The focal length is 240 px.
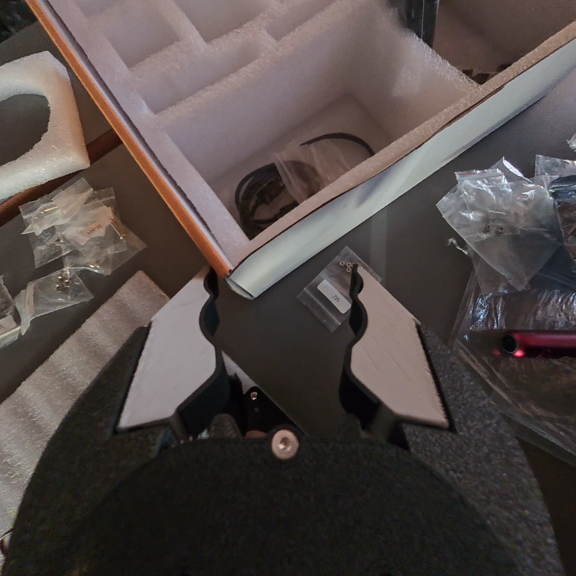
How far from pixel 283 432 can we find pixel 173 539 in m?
0.026

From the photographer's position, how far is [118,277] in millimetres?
205

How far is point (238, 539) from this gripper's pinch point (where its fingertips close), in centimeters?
12.6

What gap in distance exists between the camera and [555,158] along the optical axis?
8.20 inches

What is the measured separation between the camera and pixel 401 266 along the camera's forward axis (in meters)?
0.200

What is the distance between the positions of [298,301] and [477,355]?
0.144 meters

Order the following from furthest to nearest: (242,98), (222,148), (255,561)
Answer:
1. (222,148)
2. (242,98)
3. (255,561)

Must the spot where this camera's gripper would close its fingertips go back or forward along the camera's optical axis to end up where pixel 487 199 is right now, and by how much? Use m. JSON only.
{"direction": "forward", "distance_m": 0.043}

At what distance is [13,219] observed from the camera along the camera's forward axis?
21.6 cm

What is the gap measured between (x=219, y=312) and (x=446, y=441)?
0.171m

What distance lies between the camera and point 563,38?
5.33 inches

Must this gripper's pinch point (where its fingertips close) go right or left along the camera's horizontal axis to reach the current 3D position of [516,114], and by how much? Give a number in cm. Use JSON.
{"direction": "right", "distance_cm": 20.0}

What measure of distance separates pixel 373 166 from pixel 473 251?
133 millimetres

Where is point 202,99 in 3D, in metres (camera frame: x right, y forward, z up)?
(-0.053, 0.150, 0.117)

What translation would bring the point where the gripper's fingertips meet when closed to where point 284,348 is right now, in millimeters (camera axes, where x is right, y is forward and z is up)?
(-3, 40, -63)

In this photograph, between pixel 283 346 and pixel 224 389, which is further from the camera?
pixel 283 346

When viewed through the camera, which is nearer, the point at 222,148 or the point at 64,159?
the point at 222,148

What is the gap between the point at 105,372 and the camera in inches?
2.81

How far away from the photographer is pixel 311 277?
201 millimetres

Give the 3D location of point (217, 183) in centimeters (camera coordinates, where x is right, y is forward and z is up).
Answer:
(-5.9, 20.1, 8.7)

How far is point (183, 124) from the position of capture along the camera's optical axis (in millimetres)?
153

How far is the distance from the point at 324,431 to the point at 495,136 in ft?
0.958

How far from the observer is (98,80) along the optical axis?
153mm

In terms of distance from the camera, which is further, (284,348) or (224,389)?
(284,348)

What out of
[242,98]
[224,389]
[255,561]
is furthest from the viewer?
[242,98]

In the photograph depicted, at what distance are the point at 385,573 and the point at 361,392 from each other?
3.5 cm

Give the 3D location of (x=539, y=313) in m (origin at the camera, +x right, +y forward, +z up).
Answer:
(0.197, 0.190, -0.020)
